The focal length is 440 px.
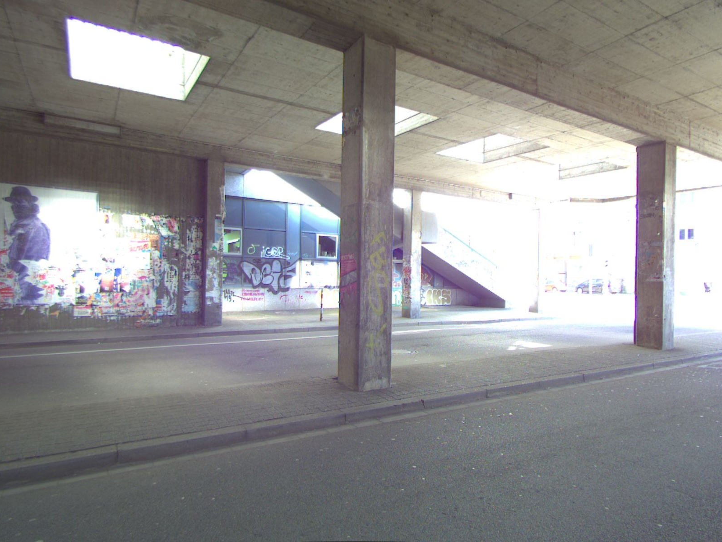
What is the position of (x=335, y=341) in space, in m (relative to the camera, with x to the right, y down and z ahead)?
(-0.31, 0.83, 5.47)

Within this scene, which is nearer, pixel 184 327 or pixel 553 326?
pixel 184 327

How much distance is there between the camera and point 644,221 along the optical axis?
30.1ft

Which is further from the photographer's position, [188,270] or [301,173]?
[301,173]

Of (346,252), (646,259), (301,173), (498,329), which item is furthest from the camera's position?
(301,173)

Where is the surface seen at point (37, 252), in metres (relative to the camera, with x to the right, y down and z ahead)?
(-7.59, -0.41, 10.39)

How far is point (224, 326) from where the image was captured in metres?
11.7

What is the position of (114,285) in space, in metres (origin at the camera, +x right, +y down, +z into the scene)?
(-6.23, 0.35, 11.21)

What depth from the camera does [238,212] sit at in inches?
645

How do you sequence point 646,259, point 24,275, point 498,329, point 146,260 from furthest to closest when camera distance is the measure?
1. point 498,329
2. point 146,260
3. point 24,275
4. point 646,259

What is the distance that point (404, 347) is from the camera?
29.4 feet

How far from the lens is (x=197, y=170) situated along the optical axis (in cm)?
1228

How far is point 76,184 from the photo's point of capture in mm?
10783

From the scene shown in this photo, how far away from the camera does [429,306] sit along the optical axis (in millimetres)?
18860

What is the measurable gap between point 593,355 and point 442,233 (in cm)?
1180

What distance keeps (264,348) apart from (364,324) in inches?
164

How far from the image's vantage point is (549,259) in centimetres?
5548

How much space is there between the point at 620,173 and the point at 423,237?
6.89 m

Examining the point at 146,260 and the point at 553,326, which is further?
the point at 553,326

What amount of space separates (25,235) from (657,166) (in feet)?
45.4

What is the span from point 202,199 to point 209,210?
1.08ft

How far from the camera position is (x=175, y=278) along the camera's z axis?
39.2 ft

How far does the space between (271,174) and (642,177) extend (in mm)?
12121
